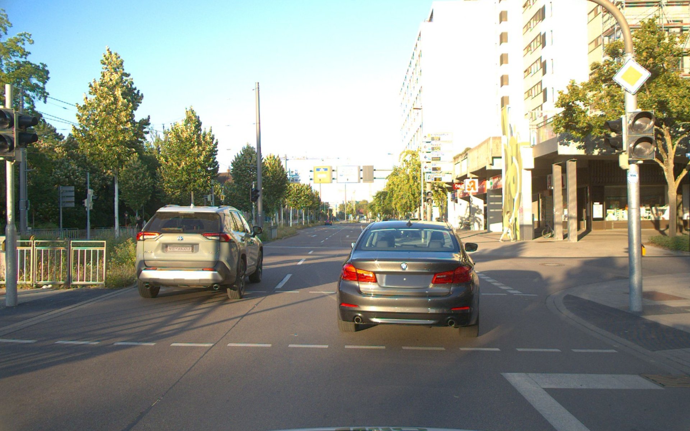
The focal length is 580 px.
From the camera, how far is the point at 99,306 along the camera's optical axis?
31.6 feet

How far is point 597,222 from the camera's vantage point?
41.0 m

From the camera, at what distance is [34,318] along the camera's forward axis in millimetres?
8538

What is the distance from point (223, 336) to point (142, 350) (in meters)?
1.05

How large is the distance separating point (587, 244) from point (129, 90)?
2135 centimetres

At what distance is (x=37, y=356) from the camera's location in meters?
6.39

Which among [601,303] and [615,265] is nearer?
[601,303]

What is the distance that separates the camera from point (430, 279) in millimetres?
6647

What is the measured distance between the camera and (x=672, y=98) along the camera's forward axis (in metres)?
23.5

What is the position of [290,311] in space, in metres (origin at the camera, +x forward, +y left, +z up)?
(9.46, 0.99, -1.55)

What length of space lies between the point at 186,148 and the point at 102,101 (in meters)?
8.70

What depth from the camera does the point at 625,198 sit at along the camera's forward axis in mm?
47080

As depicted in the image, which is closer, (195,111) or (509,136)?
(195,111)

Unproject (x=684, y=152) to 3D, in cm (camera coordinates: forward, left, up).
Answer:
(2970, -1711, 291)

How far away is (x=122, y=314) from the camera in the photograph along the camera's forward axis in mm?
8995

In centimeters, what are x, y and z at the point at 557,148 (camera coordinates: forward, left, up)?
(3006, -1071, 315)

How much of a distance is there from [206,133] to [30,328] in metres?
21.0

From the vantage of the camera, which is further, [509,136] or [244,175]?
[244,175]

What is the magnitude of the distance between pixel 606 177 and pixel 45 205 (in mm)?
59901

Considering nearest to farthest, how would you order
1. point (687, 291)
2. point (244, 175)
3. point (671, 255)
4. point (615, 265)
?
1. point (687, 291)
2. point (615, 265)
3. point (671, 255)
4. point (244, 175)

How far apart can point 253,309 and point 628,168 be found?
125ft

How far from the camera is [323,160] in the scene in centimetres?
6852

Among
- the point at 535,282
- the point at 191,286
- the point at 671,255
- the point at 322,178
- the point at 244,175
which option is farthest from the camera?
the point at 322,178
